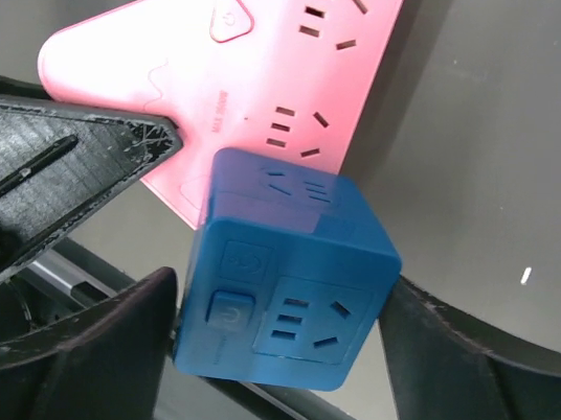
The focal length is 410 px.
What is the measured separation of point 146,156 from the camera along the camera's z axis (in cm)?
15.1

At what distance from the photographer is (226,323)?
0.383ft

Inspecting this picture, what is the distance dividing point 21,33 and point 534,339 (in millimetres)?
343

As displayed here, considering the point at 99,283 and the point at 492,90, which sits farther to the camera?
the point at 99,283

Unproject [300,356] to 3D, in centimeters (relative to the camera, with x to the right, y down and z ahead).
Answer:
(0.6, 4.5, 12.5)

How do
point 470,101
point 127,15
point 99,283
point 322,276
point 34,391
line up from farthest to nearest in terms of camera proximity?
point 99,283, point 470,101, point 127,15, point 322,276, point 34,391

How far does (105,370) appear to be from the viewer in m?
0.09

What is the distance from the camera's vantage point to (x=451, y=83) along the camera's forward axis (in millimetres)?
164

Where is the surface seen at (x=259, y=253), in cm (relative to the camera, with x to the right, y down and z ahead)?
(-0.6, 1.2, 11.0)

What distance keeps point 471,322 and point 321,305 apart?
41 millimetres

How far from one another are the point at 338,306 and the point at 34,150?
0.11 m

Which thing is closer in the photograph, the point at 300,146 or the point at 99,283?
the point at 300,146

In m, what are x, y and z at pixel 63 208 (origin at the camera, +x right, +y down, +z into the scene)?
(-0.078, -0.001, 0.147)

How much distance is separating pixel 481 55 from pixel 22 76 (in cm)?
28.5

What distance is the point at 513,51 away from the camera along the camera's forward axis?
15.3 cm

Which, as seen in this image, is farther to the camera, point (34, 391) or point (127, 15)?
point (127, 15)

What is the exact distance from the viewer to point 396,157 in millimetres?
181

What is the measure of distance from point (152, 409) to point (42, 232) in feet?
0.24

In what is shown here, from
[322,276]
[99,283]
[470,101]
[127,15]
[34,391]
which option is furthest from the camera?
[99,283]

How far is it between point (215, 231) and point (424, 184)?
109mm

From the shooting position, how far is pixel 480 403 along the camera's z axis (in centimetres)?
7.1

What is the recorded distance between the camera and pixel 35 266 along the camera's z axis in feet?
1.04

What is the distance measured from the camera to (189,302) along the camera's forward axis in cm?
11.4
